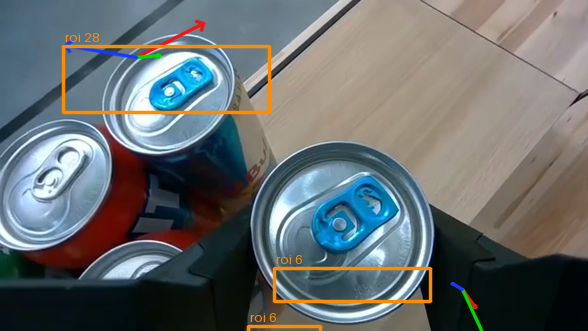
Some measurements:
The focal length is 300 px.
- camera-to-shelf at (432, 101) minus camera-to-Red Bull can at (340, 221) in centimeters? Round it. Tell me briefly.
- by 16 centimeters
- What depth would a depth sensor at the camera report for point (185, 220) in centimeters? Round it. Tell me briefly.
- Depth: 14 centimeters.
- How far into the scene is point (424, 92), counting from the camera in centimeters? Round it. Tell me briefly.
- About 25 centimeters.
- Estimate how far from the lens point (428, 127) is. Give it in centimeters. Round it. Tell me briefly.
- Approximately 24 centimeters.
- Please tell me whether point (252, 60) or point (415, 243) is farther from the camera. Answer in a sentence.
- I think point (252, 60).
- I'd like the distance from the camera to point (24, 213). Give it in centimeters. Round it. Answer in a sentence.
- Point (24, 213) sits about 11 centimeters away.
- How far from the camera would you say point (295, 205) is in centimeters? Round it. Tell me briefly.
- Looks like 8 centimeters.
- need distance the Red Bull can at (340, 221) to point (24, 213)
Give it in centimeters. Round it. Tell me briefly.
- roughly 11 centimeters
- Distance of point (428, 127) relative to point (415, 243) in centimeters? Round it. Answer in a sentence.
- That's roughly 18 centimeters.
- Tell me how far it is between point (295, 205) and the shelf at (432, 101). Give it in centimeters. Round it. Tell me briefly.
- Roughly 21 centimeters in a straight line.
